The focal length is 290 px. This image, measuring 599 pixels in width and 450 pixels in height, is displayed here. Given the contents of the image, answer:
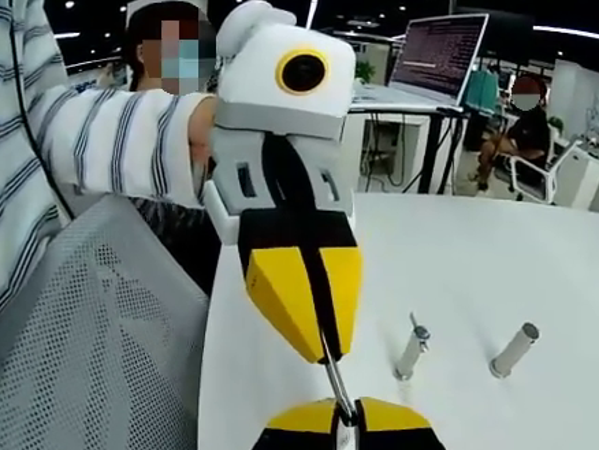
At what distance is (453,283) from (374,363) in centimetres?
16.4

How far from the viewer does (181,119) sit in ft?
0.675

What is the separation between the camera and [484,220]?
46.9cm

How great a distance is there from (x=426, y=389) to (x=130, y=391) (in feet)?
0.854

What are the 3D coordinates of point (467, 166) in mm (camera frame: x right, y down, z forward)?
(1630, -647, 2513)

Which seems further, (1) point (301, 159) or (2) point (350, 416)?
(1) point (301, 159)

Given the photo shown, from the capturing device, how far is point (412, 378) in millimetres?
221

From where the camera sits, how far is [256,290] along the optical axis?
0.116m

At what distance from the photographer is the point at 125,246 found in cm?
24.0

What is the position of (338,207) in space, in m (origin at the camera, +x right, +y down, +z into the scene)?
(0.020, -0.009, 0.148)

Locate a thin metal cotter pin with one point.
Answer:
(338,387)

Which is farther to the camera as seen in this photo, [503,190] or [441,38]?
[503,190]

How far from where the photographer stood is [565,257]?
0.377m

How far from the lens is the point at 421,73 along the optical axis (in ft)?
2.074

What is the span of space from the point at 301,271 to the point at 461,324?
252 mm

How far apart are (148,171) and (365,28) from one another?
5.826m

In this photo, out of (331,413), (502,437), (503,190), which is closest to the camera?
(331,413)

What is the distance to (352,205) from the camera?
0.151m
